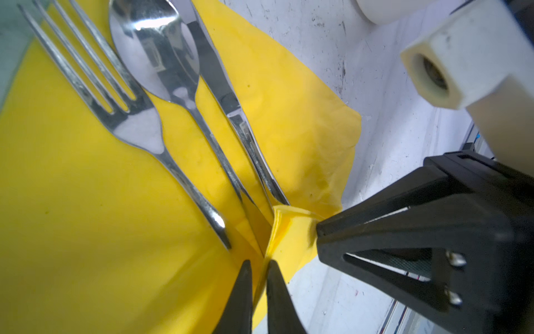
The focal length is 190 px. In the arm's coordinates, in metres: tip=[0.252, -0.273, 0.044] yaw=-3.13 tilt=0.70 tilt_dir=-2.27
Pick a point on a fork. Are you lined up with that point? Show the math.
Fork: at (134, 125)
Where the gripper would land if it went straight down: (240, 254)
Gap right in the image ~ -0.055 m
Gap up in the image ~ 0.069 m
Image right, in the arm's axes = (cos(yaw), sin(yaw)) = (cos(-3.13), sin(-3.13)) = (-1.000, -0.012)
Image up, in the arm's axes = (-sin(yaw), cos(yaw)) = (0.012, -1.000)
Move = gap right * image right + gap up * image up = -0.055 * (-1.000, -0.012) + 0.069 * (0.012, -1.000) = (0.056, -0.068) m
Goal = tip + move = (0.252, -0.273) + (0.056, -0.068) = (0.308, -0.341) m
Length of the move = sqrt(0.056**2 + (-0.068)**2) = 0.088 m
Lined up (within 0.02 m)? 0.088 >= 0.02, so no
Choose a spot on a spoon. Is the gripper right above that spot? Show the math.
Spoon: at (151, 34)
Where the gripper would land if it went straight down: (240, 254)
Gap right in the image ~ -0.050 m
Gap up in the image ~ 0.111 m
Image right, in the arm's axes = (cos(yaw), sin(yaw)) = (cos(-3.13), sin(-3.13)) = (-1.000, -0.012)
Image up, in the arm's axes = (-sin(yaw), cos(yaw)) = (0.012, -1.000)
Move = gap right * image right + gap up * image up = -0.050 * (-1.000, -0.012) + 0.111 * (0.012, -1.000) = (0.051, -0.110) m
Goal = tip + move = (0.252, -0.273) + (0.051, -0.110) = (0.303, -0.383) m
Length of the move = sqrt(0.051**2 + (-0.110)**2) = 0.121 m
Lined up (within 0.02 m)? 0.121 >= 0.02, so no
